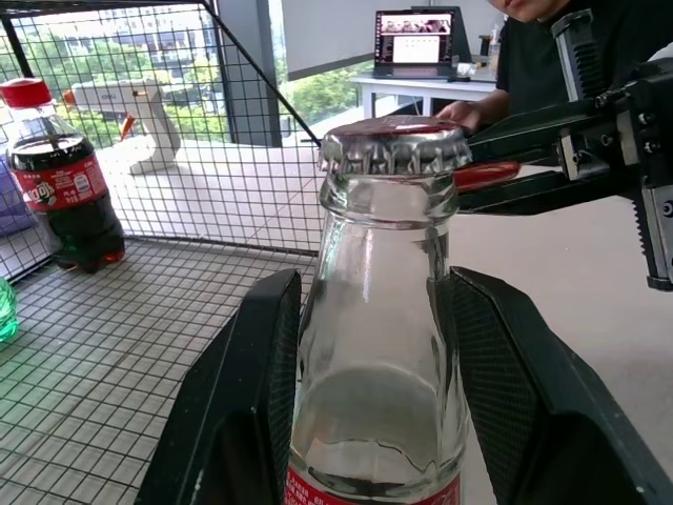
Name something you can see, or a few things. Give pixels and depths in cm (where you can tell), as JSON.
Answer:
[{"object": "glass bottle", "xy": [384, 348]}, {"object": "cap", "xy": [394, 143], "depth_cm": 8.4}]

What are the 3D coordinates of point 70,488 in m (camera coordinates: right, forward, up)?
(-0.127, 0.193, -0.111)

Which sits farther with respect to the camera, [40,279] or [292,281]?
[40,279]

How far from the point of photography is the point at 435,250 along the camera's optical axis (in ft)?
0.306

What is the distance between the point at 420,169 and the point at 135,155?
56.6 cm

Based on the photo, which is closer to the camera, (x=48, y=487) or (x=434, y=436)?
(x=434, y=436)

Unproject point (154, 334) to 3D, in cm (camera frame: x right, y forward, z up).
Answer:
(-12.8, 28.4, -5.5)

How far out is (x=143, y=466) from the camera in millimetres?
201

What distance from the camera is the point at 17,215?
40.2 centimetres

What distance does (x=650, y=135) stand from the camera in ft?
0.452

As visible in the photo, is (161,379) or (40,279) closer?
(161,379)

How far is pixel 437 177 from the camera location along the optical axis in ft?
0.288

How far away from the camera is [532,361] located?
0.063 metres

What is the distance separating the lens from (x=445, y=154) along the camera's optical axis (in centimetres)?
8.6

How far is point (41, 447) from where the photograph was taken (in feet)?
0.695

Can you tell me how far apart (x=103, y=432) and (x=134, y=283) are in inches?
5.78

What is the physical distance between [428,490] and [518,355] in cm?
5.5
